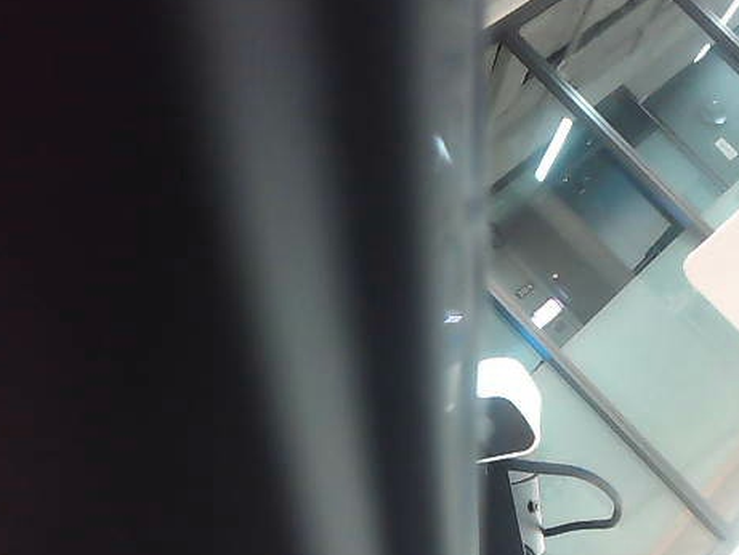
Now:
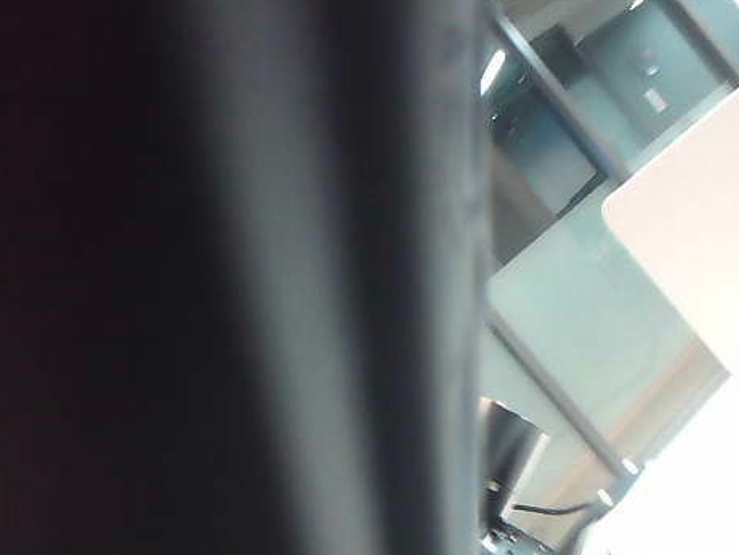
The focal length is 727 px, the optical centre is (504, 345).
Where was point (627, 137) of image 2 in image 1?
[700, 187]
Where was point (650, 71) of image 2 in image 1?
[717, 121]
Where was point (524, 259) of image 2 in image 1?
[604, 315]
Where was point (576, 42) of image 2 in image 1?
[640, 101]
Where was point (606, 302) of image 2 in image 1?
[691, 353]
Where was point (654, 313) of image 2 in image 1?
out of view
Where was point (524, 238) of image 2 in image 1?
[603, 295]
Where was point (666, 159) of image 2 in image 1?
out of view
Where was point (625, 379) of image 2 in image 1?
[717, 431]
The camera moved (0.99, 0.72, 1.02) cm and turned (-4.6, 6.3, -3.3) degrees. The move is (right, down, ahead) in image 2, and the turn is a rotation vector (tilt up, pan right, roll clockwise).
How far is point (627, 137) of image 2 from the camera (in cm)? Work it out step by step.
Same point in image 1: (700, 187)
Lens distortion: small
Without the rotation = (700, 187) rotated by (4.6, -6.3, 3.3) degrees = (630, 139)
Disparity in x = 630 − 627 = 3 px, too small to triangulate
Depth by eye ≈ 347.8 cm
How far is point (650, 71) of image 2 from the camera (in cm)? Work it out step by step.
Same point in image 1: (717, 121)
Lens distortion: small
Without the rotation = (717, 121) rotated by (4.6, -6.3, 3.3) degrees = (651, 73)
Disparity in y = 73 − 71 = 2 px, too small to triangulate
Depth by eye ≈ 355.5 cm
